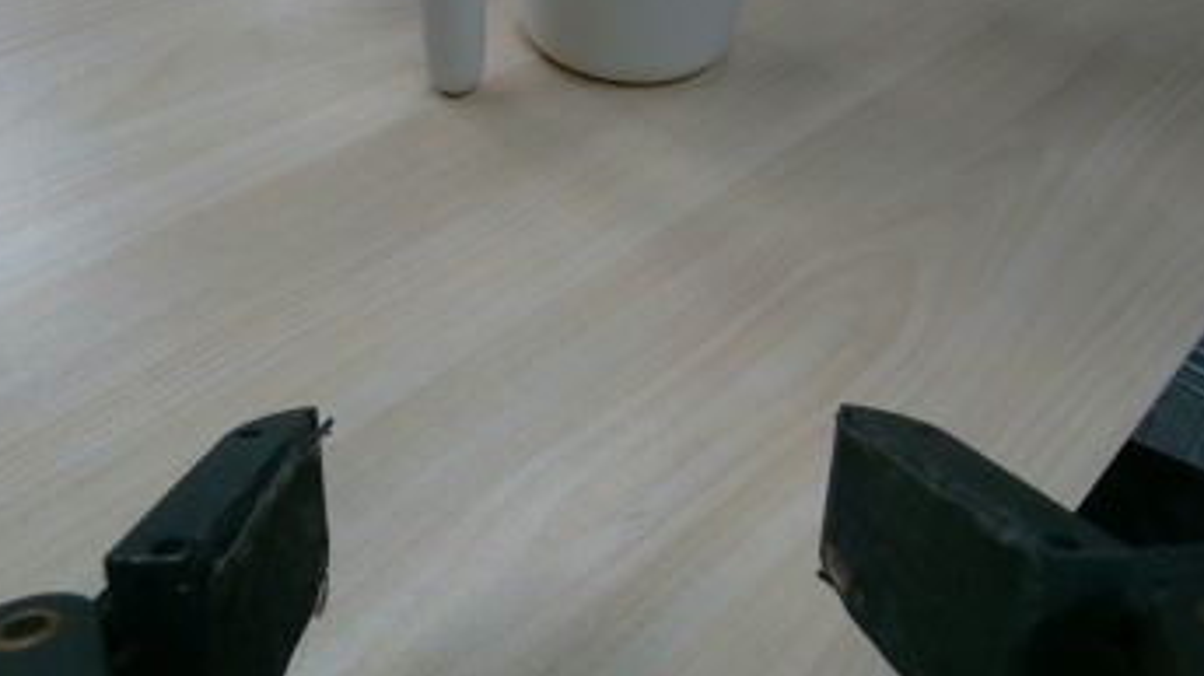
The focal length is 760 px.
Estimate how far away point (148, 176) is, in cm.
20.0
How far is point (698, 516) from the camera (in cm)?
14.9
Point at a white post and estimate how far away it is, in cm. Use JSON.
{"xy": [453, 33], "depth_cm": 20.8}
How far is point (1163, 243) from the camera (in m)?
0.207
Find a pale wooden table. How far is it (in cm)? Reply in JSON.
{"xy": [530, 330], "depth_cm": 17.5}
